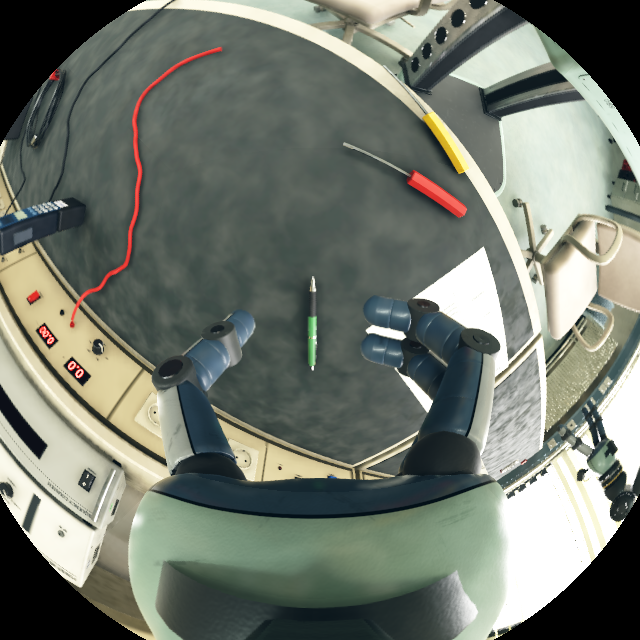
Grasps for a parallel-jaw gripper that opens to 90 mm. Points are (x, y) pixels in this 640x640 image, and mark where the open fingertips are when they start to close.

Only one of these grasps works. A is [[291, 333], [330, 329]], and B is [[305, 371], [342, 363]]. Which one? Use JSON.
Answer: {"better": "A", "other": "off_balance"}

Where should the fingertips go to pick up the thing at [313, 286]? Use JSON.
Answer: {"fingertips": [[300, 329], [322, 330]]}

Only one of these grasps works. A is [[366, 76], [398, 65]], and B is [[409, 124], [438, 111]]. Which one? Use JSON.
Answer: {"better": "B", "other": "off_balance"}

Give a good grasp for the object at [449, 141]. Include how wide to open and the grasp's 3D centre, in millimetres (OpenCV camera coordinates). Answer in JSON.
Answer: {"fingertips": [[415, 136], [448, 121]], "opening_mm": 59, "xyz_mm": [130, -222, 160]}

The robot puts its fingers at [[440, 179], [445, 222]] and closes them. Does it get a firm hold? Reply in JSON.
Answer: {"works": true}

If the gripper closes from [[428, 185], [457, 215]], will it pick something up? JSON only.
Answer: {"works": false, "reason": "finger_hits_object"}

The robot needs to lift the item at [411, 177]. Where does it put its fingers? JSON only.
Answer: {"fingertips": [[401, 191], [414, 163]]}

